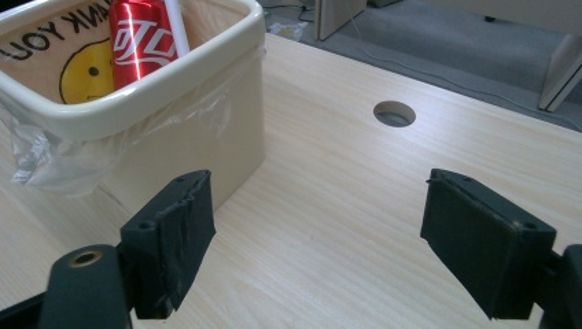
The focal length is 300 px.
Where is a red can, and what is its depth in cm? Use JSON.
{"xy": [142, 39], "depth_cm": 23.7}
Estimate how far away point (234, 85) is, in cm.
20.9
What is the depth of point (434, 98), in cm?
37.6
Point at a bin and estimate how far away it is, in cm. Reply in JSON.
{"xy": [172, 126], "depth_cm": 17.6}
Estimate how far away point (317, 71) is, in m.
0.419
